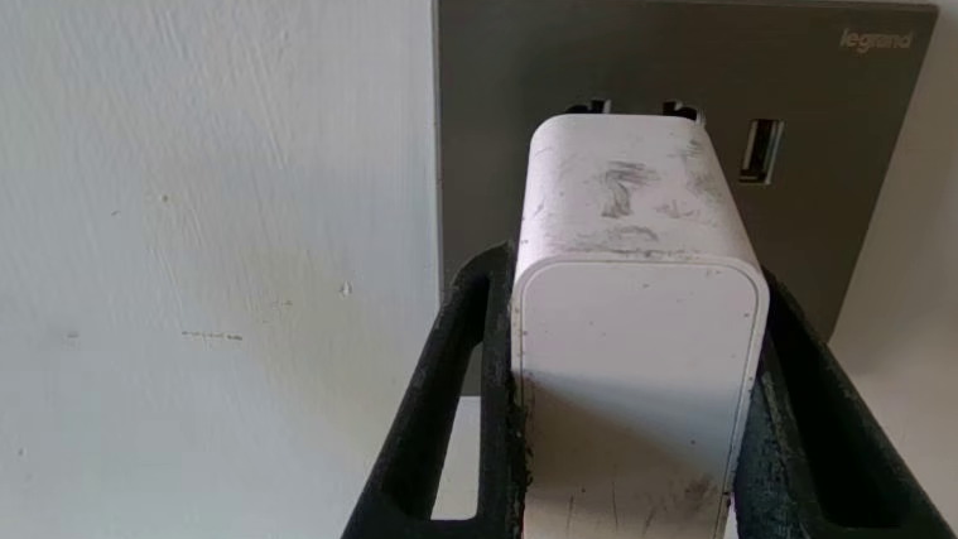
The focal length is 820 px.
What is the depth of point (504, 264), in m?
0.12
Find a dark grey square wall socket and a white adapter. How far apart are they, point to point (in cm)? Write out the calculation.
Dark grey square wall socket: pixel (783, 65), depth: about 15.0 cm
White adapter: pixel (638, 285), depth: about 9.5 cm
Offset across the image: about 5.4 cm
Depth offset = 15.0 - 9.5 = 5.5 cm
Straight-line distance = sqrt(offset across the image^2 + depth offset^2) = sqrt(5.4^2 + 5.5^2) = 7.7 cm
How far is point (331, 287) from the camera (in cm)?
18.0
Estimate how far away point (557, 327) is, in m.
0.10
